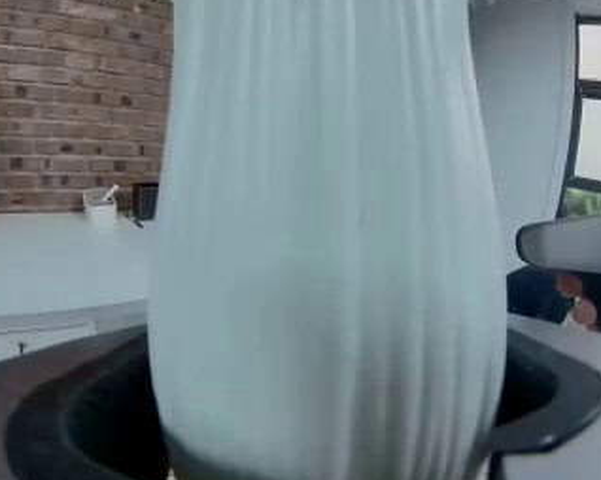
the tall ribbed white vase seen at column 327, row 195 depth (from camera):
6.2 centimeters
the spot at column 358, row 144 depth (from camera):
6.0 centimeters
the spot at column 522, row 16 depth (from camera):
148.4 centimeters
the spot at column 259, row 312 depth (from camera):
6.6 centimeters
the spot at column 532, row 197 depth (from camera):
183.3 centimeters
